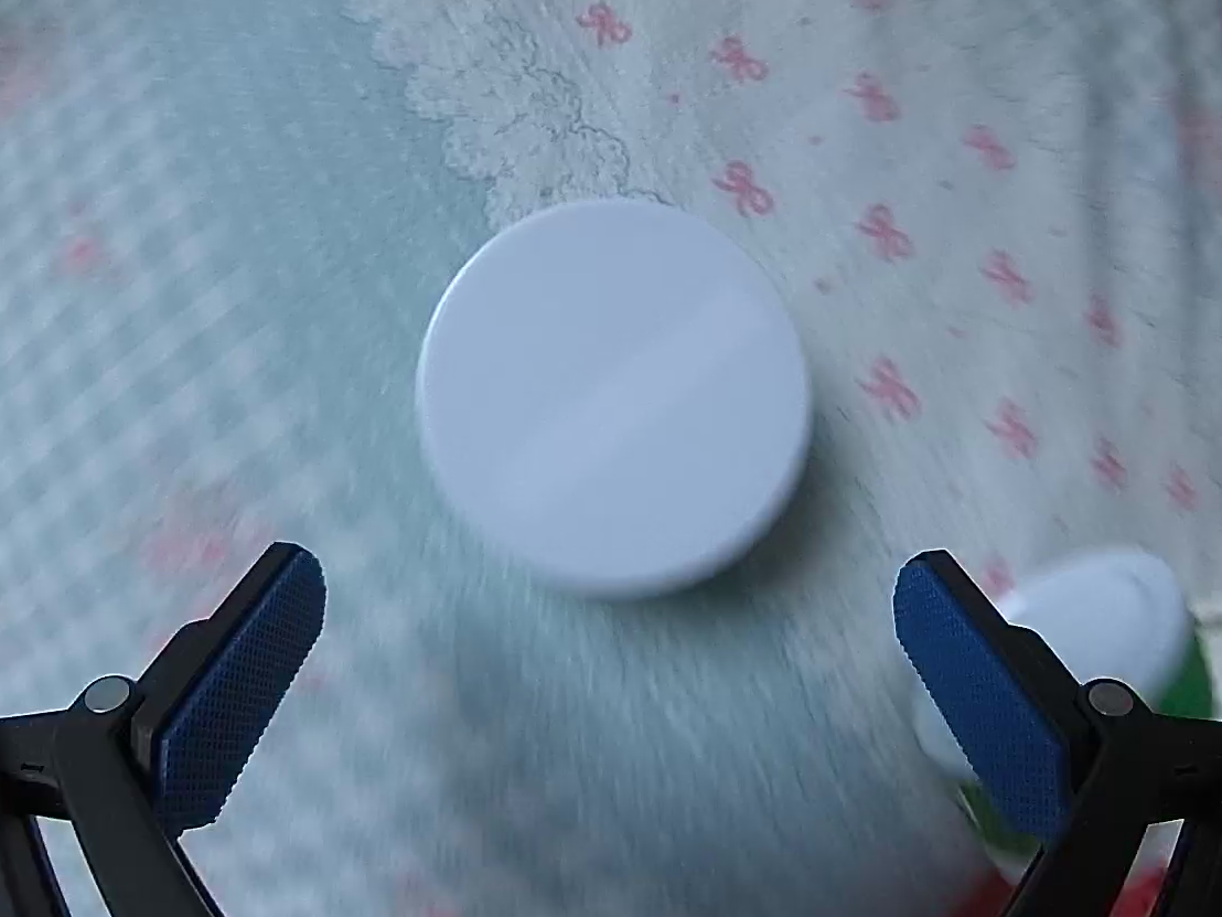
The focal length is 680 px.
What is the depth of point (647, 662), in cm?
14.0
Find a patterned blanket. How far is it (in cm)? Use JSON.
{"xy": [115, 347], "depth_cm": 14.7}
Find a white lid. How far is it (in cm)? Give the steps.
Location: (614, 396)
Opposite edges: (469, 260), (760, 537)
Size in pixels = √((760 - 469)² + (537 - 260)²) = 402 px
Real size ≈ 6.9 cm
Depth = focal length · real size / size in pixels = 680 · 6.9 / 402 = 11.7 cm
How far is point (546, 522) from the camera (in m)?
0.109
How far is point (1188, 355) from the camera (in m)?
0.156
